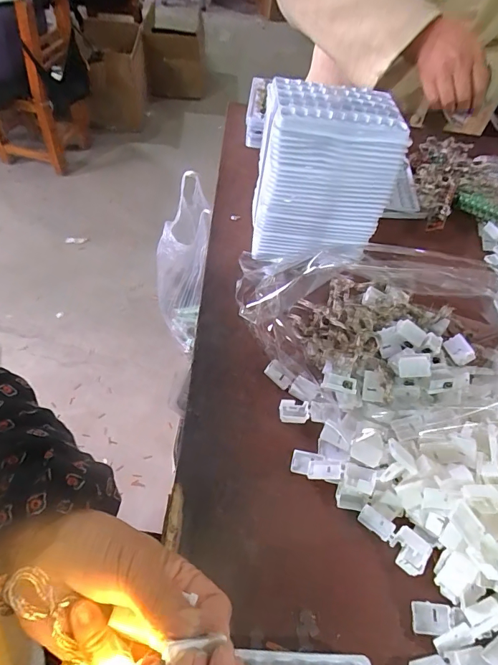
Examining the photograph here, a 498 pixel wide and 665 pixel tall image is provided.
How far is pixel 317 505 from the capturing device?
324mm

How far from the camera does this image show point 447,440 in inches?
12.44

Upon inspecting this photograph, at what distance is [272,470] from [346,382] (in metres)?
0.10

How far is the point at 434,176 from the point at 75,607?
63.8 cm

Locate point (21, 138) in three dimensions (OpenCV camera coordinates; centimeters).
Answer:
(-96.4, -81.8, 180.1)

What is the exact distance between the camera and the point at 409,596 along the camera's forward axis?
288 mm

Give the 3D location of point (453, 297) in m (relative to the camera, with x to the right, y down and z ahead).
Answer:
(0.237, -0.040, 0.470)

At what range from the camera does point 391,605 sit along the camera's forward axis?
28.6cm

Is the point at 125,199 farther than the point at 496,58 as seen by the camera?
Yes

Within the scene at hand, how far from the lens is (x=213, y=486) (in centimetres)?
32.4

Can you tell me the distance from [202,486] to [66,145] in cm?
179.3

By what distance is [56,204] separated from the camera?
1.75m

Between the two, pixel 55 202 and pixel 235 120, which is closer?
pixel 235 120

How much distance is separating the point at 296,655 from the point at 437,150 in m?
0.69

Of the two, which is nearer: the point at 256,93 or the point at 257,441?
the point at 257,441

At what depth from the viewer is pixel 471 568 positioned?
0.27 m

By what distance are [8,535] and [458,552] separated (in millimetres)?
291

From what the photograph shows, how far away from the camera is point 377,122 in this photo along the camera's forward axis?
0.38m

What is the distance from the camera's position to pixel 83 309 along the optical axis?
1.37 metres

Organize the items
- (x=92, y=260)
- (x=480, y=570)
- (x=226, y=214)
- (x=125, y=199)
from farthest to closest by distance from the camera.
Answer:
(x=125, y=199) > (x=92, y=260) > (x=226, y=214) > (x=480, y=570)

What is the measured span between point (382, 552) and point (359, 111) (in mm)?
388

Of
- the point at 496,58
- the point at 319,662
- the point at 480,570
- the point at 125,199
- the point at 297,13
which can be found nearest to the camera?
the point at 319,662

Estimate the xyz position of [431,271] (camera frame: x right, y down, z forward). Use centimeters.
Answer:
(20.9, -6.9, 46.8)
